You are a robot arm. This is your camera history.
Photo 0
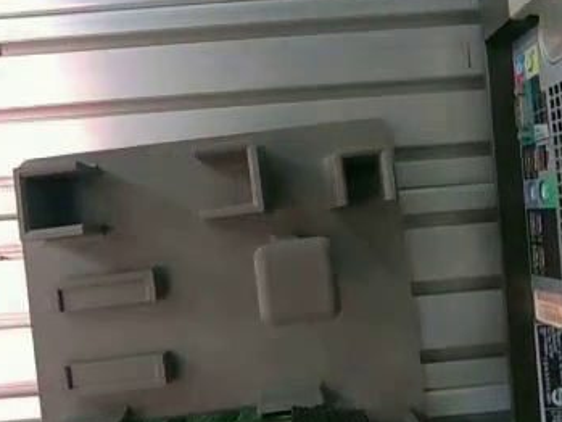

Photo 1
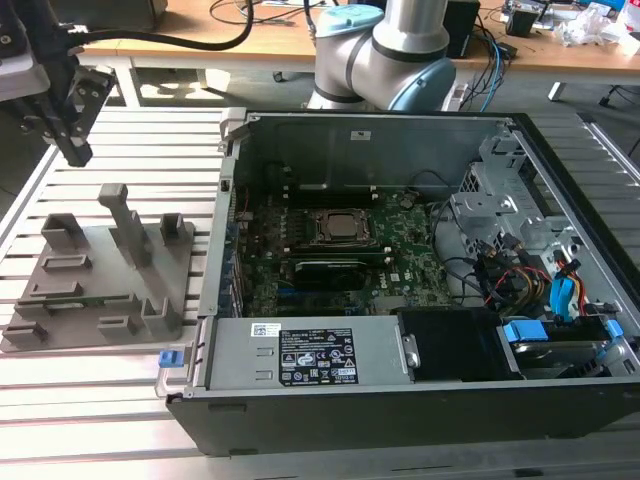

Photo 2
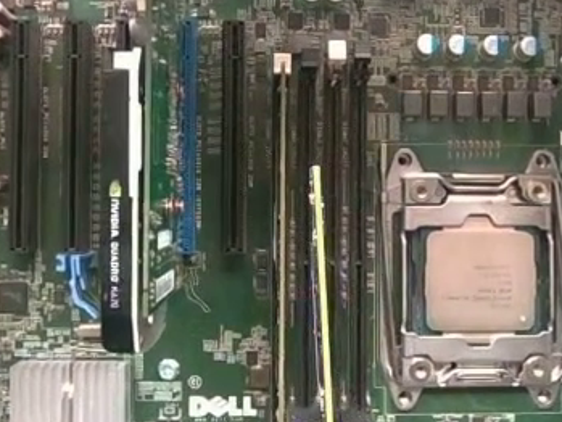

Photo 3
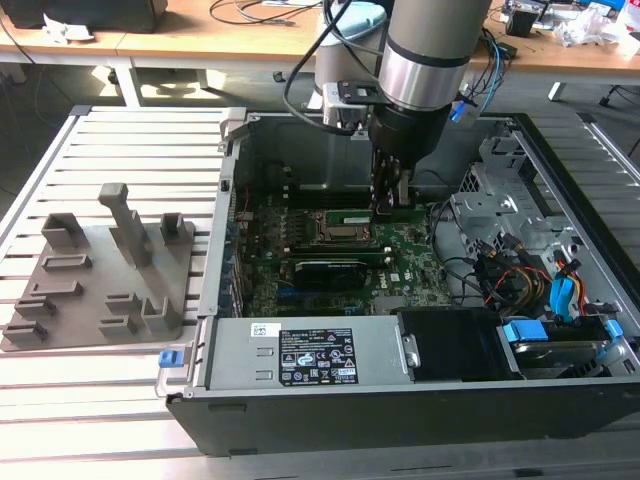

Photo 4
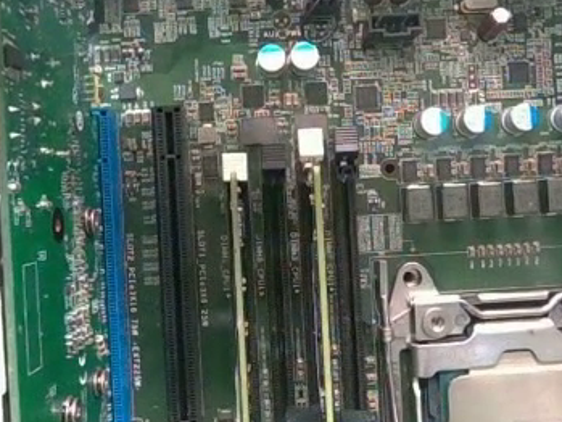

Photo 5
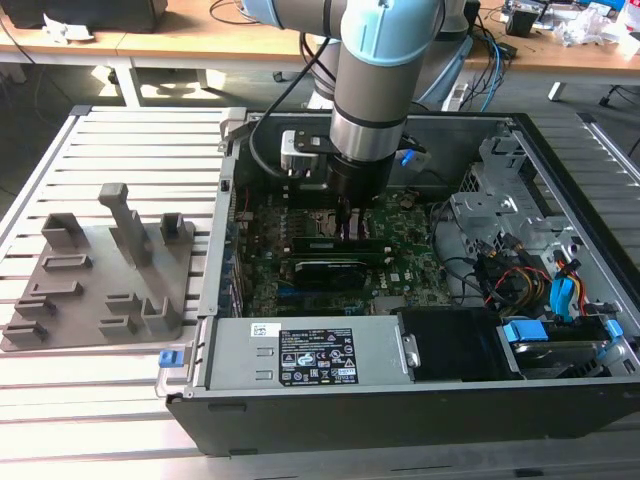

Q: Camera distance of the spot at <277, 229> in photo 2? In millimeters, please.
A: Approximately 250 millimeters
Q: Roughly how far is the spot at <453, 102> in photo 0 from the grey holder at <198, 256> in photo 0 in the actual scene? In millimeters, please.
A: Approximately 174 millimeters
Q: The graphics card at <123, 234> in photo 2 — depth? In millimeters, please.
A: Approximately 183 millimeters
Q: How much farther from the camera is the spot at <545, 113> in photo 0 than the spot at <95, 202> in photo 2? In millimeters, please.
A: 74 millimeters
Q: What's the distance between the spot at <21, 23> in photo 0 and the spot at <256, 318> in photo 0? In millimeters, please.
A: Approximately 221 millimeters
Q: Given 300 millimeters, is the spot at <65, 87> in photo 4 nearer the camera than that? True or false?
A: True
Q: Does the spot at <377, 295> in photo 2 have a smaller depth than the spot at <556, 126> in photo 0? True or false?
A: True
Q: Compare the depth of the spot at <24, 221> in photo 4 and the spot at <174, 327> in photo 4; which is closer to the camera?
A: The spot at <24, 221> in photo 4
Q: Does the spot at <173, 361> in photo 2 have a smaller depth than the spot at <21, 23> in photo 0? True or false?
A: True
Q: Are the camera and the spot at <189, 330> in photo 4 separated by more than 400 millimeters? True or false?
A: False
